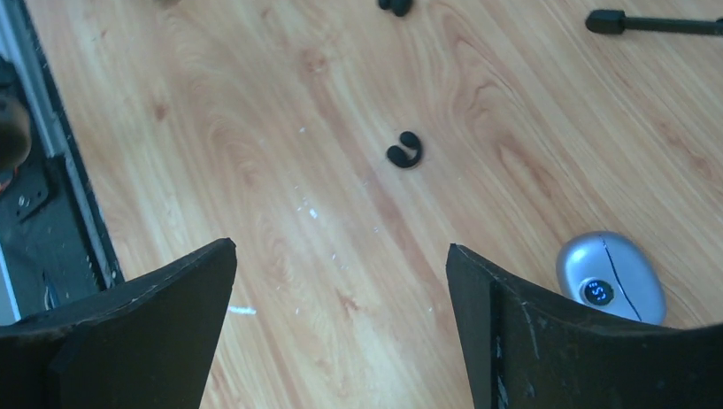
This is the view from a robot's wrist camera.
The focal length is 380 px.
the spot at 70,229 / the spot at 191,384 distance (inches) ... 15.6
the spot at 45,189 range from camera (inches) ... 16.0
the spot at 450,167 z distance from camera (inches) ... 10.7
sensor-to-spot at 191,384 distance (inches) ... 4.3
